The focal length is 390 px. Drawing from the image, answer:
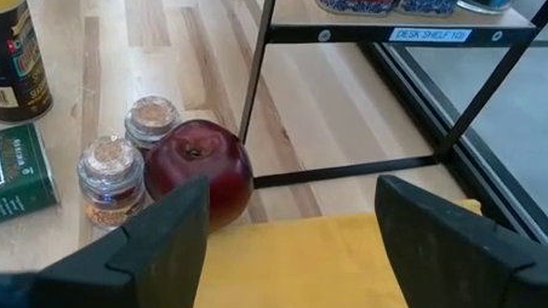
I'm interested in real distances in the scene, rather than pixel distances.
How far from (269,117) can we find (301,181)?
0.08 meters

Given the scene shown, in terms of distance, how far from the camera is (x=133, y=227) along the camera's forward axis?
0.245ft

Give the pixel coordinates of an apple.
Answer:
(199, 169)

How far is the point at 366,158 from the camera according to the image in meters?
0.36

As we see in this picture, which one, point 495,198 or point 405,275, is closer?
point 405,275

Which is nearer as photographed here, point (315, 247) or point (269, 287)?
point (269, 287)

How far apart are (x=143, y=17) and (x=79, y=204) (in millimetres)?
251

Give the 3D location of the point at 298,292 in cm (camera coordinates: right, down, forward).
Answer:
(1.6, 8.9, 26.0)

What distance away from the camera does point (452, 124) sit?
0.38 metres

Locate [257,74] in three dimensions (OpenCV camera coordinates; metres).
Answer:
(-0.010, -0.046, 0.225)

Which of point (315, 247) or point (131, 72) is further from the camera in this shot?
point (131, 72)

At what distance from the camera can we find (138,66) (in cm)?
37.9

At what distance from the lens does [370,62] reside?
0.47 metres

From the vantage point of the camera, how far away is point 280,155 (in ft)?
1.12

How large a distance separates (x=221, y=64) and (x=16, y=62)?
191mm

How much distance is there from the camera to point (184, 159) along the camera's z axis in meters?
0.23

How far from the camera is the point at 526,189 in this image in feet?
5.10

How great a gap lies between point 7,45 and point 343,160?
275mm
